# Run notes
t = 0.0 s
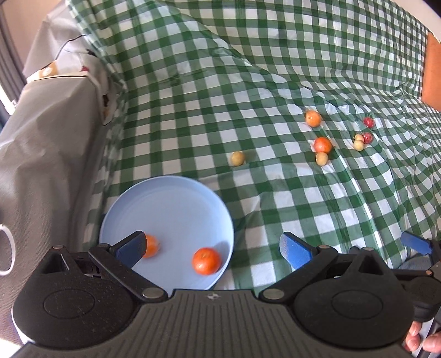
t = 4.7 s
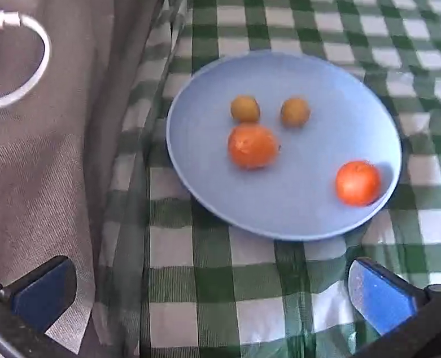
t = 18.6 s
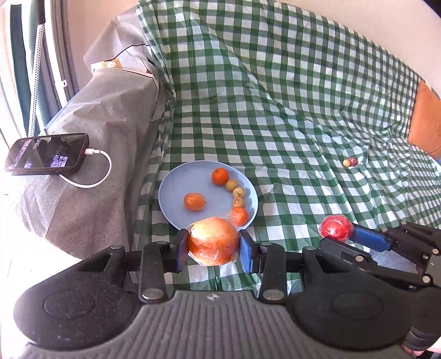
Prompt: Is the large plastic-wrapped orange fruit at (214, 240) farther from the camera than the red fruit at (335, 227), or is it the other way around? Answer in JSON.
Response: {"answer": "red fruit"}

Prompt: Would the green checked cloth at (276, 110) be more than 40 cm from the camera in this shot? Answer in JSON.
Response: {"answer": true}

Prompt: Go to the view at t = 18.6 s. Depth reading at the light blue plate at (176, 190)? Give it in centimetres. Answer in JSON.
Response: {"answer_cm": 41.3}

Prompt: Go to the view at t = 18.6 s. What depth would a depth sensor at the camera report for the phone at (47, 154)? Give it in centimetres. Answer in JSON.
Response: {"answer_cm": 22.4}

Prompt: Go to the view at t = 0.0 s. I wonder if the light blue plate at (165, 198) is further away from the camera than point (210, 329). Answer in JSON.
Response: {"answer": true}

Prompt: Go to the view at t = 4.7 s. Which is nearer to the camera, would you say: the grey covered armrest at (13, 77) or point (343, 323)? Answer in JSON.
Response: {"answer": "grey covered armrest at (13, 77)"}

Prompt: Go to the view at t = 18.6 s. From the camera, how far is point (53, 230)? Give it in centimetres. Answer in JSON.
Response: {"answer_cm": 18.3}

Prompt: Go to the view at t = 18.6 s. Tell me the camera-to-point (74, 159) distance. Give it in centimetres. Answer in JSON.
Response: {"answer_cm": 23.1}

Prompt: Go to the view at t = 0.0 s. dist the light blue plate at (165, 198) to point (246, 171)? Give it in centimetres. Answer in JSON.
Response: {"answer_cm": 15.0}

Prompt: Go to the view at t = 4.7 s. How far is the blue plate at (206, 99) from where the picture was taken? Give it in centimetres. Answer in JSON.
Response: {"answer_cm": 36.4}

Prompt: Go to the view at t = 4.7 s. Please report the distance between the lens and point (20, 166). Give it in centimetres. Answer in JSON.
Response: {"answer_cm": 20.7}

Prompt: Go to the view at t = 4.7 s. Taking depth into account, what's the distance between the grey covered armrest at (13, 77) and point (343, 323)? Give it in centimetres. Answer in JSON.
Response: {"answer_cm": 26.2}

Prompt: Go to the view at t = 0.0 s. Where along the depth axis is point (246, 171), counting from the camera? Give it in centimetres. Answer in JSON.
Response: {"answer_cm": 36.6}

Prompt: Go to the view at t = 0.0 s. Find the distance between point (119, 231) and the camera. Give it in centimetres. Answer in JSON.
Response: {"answer_cm": 28.2}

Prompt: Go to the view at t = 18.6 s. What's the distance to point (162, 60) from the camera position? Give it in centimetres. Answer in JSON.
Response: {"answer_cm": 55.7}

